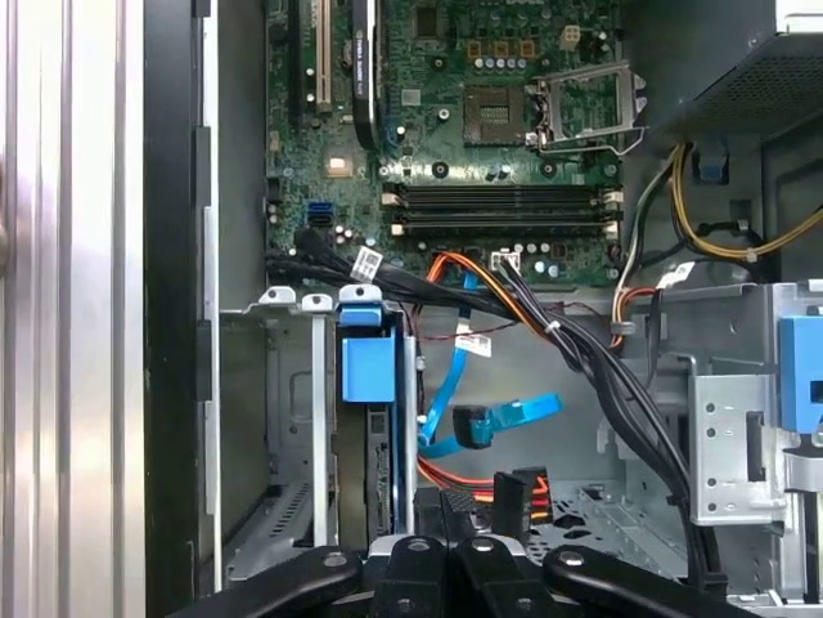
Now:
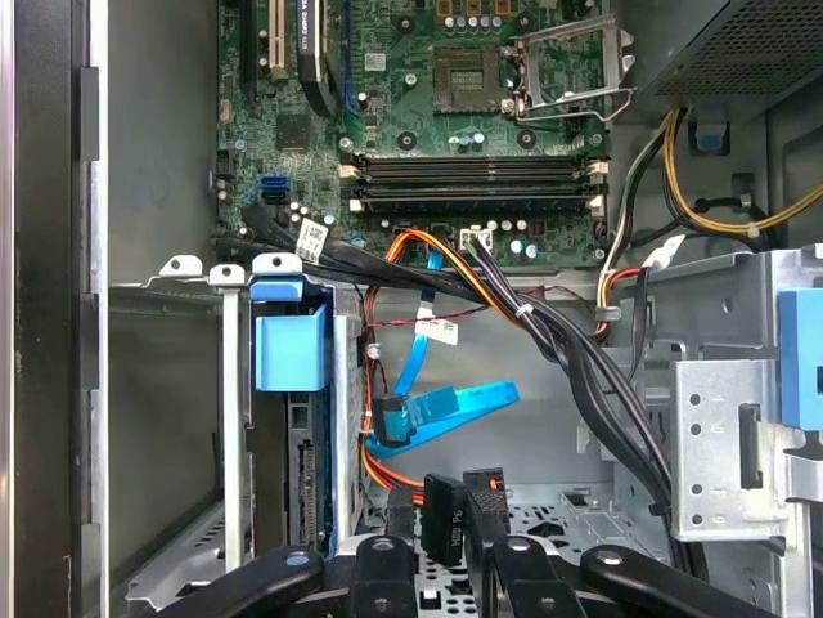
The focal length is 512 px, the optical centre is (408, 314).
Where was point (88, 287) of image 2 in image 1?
[202, 315]
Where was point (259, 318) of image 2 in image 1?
[344, 340]
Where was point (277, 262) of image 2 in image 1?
[359, 291]
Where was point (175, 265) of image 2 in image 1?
[272, 295]
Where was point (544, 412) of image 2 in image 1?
[563, 415]
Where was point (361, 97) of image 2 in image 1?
[400, 130]
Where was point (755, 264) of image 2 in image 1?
[758, 294]
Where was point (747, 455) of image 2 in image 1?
[753, 453]
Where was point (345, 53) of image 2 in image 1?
[386, 91]
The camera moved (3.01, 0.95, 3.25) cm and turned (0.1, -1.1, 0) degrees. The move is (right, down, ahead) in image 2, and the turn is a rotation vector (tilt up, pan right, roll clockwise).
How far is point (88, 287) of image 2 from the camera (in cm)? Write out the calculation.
Same point in image 1: (202, 315)
Lens distortion: small
Without the rotation = (202, 315) rotated by (-0.1, 1.1, 0) degrees = (213, 316)
Parallax in x = 213 - 88 = 125 px
Pixels from centre = 213 - 408 = -195 px
Depth = (focal length * move right - pixels from centre * move ahead) / parallax = (512 * 3.01 - (-195) * 3.25) / 125 = (1541.12 - (-633.75)) / 125 = 2174.87 / 125 = 17.4 cm
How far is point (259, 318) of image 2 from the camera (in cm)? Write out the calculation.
Same point in image 1: (344, 340)
Lens distortion: small
Without the rotation = (344, 340) rotated by (-0.1, 1.1, 0) degrees = (354, 341)
Parallax in x = 354 - 259 = 95 px
Pixels from centre = 354 - 408 = -54 px
Depth = (focal length * move right - pixels from centre * move ahead) / parallax = (512 * 3.01 - (-54) * 3.25) / 95 = (1541.12 - (-175.5)) / 95 = 1716.62 / 95 = 18.1 cm
